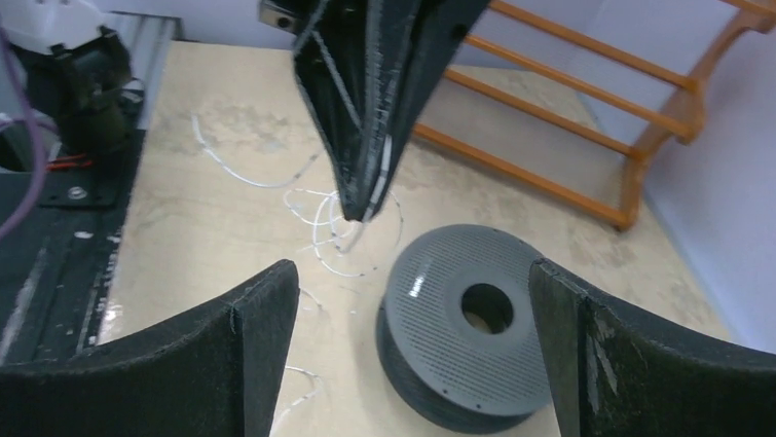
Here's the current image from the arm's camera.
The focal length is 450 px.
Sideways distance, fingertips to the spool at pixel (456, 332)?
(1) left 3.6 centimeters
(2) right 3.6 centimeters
2
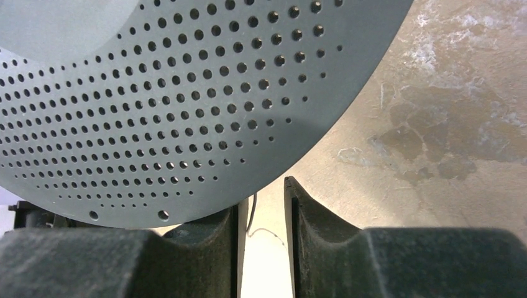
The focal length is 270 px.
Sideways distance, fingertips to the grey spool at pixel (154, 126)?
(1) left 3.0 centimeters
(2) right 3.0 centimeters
1
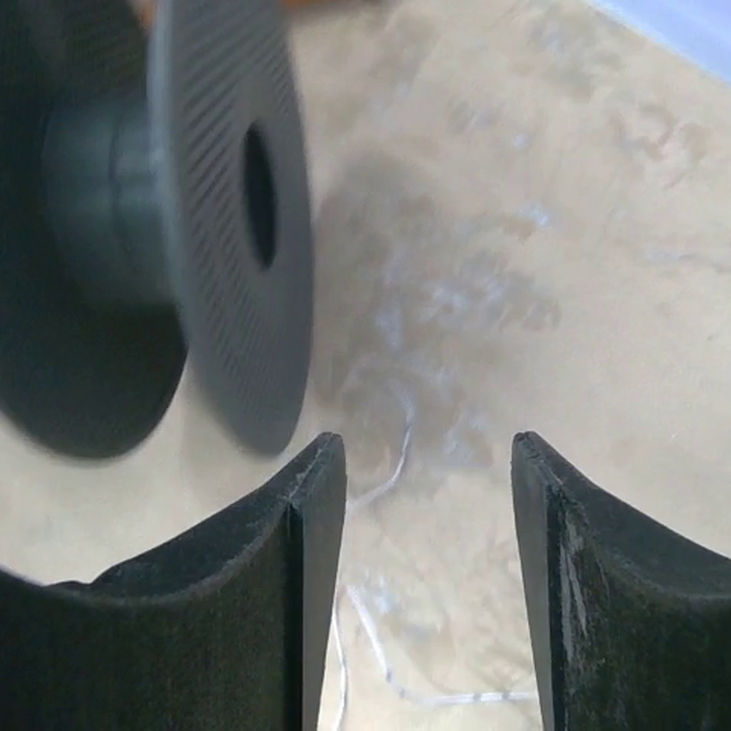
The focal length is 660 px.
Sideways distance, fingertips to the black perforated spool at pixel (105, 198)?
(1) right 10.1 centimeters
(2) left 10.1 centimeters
2
